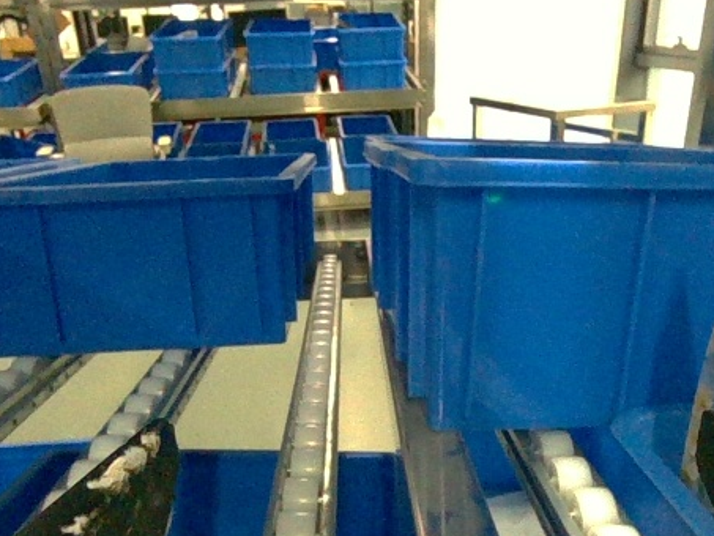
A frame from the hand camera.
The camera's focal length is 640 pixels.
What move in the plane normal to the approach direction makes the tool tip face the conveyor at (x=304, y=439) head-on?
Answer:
Go 0.067 metres to the left and 0.256 metres down.
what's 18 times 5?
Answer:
90
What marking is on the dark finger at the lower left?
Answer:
irregular white patches
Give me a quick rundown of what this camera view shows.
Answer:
It's an indoor storage or picking area full of blue plastic bins. Two big bins sit up close on the left and right, with more bins on metal racks behind. The upper right is washed out by bright light.
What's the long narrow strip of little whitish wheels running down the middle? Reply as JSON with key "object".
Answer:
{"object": "roller track"}
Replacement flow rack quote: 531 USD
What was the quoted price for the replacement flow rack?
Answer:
The quote was 531 USD.
